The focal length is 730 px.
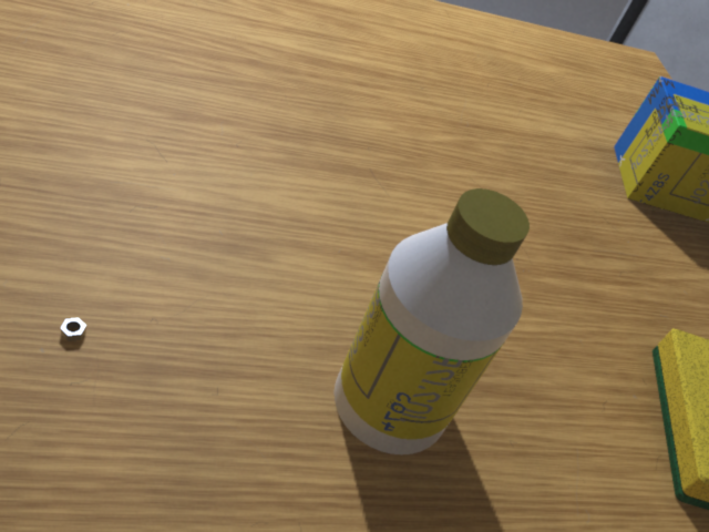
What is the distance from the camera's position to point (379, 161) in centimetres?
51.5

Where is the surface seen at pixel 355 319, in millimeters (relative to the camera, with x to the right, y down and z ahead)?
(0, 30, 409)

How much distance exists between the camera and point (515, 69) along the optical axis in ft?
2.18

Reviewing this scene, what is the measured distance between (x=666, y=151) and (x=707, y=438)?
0.773ft

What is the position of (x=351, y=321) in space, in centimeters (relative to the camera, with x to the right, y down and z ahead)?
(-0.1, 3.1, 40.7)

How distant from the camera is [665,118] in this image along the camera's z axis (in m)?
0.54

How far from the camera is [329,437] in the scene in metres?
0.35

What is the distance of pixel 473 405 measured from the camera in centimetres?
39.0

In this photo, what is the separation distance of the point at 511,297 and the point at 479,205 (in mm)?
42

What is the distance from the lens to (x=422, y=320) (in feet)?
0.96

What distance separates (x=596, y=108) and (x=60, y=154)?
18.05 inches

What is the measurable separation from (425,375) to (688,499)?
17.9 cm

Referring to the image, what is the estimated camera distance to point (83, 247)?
1.289ft

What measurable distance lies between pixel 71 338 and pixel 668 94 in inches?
17.83

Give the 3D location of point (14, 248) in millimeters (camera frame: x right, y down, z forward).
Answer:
(-174, -9, 381)

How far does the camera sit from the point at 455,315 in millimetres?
289

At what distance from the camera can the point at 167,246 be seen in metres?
0.41
